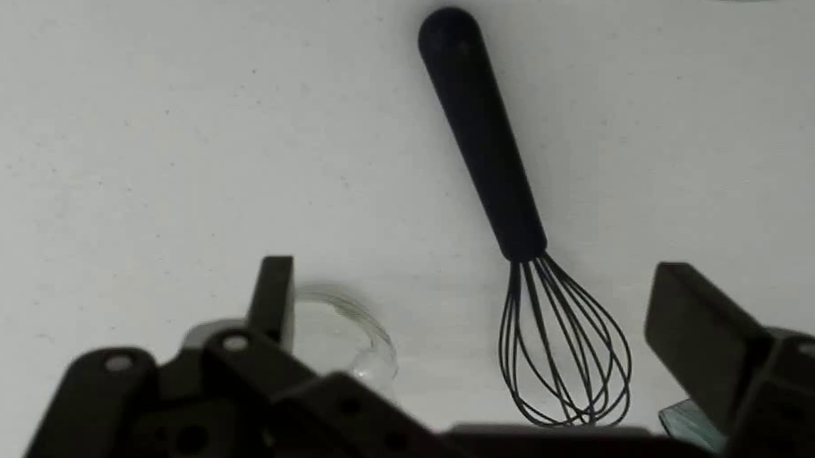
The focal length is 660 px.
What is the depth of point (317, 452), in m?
0.087
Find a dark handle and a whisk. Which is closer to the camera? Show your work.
Dark handle: pixel (452, 46), depth: about 24.9 cm
Whisk: pixel (583, 380), depth: about 40.6 cm
Compare the depths: 24.9 < 40.6
Closer: dark handle
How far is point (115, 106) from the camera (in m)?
0.259
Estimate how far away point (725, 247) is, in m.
0.362
